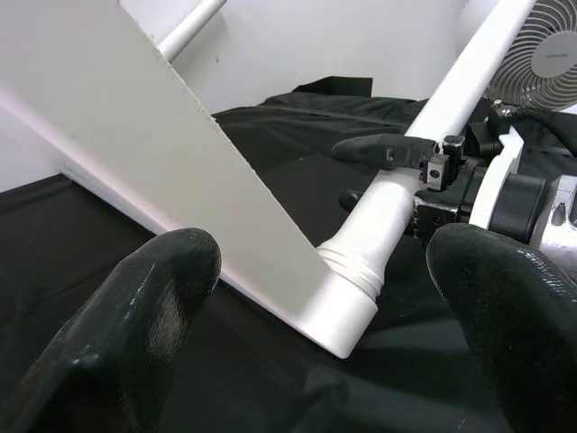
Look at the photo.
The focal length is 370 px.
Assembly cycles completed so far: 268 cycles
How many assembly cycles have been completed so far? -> So far, 268 cycles have been completed.
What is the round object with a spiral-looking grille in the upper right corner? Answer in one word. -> Fan
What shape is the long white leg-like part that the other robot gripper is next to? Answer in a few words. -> A long, round tapered rod
Camera-wise, the spot seen at (347, 293) or the surface at (196, 215), which is closer? -> surface at (196, 215)
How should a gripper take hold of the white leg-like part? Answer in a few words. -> Grip firmly around its shaft
